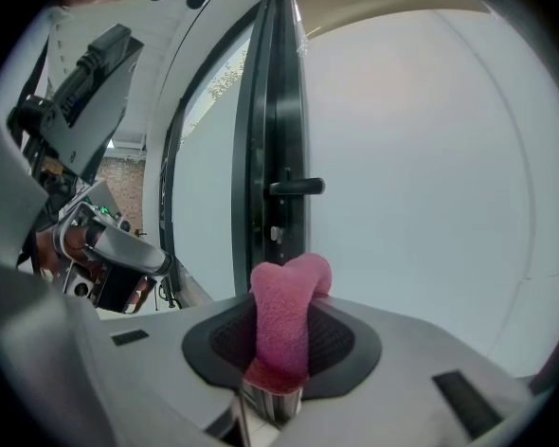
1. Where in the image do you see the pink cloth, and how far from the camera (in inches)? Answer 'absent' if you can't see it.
(285,304), 3.3 in
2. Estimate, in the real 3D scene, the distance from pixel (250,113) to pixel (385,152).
12.6 in.
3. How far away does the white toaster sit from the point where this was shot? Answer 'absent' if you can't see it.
absent
